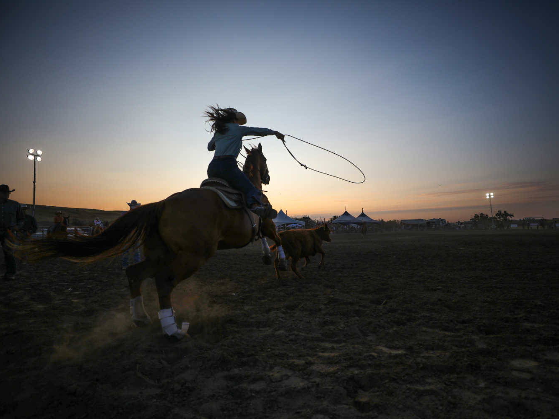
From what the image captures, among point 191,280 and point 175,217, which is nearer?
point 175,217

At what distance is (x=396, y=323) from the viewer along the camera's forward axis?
10.5 feet

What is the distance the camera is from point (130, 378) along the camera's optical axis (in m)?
2.12

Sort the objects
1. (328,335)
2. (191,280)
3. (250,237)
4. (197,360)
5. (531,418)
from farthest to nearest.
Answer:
1. (191,280)
2. (250,237)
3. (328,335)
4. (197,360)
5. (531,418)

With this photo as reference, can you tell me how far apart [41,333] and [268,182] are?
11.7ft

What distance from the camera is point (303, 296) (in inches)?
183

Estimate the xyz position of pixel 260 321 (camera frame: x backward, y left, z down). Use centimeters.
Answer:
(-341, 23, 141)

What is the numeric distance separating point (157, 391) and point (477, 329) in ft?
10.5

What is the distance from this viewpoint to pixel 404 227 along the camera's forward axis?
67.0 m

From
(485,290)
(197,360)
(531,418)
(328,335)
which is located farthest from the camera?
(485,290)

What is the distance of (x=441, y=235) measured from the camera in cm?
2889

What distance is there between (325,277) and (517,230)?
55.3 metres

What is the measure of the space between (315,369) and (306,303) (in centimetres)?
206

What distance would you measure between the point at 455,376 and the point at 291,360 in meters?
1.27

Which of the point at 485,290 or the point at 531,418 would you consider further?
the point at 485,290

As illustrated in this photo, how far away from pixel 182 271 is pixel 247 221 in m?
1.08

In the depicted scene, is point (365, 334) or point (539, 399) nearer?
point (539, 399)

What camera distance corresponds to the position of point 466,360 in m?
2.18

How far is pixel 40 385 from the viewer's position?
2.06m

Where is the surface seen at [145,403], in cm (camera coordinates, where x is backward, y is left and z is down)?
(-181, 87, 127)

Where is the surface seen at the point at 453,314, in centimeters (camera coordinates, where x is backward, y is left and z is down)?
(-340, -226, 137)

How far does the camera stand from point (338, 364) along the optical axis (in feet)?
7.27

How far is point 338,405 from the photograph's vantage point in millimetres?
1692
